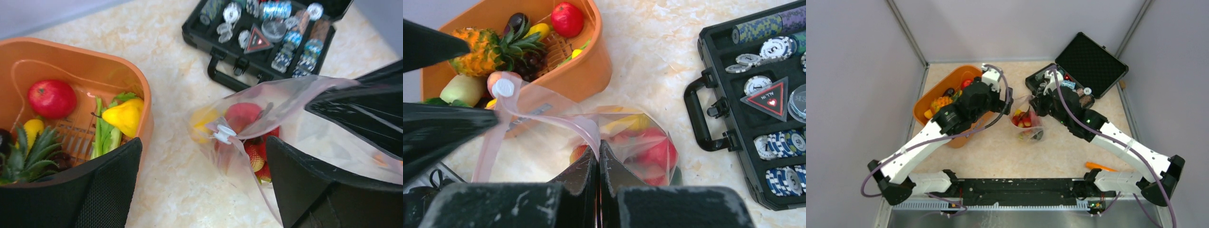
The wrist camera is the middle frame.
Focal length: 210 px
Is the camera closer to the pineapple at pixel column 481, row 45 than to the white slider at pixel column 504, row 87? Nope.
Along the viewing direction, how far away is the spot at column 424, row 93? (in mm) 403 mm.
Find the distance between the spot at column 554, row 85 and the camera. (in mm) 357 mm.
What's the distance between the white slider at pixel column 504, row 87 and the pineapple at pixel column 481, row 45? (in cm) 30 cm.
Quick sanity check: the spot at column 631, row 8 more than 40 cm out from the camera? Yep.
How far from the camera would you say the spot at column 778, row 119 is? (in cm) 33 cm.
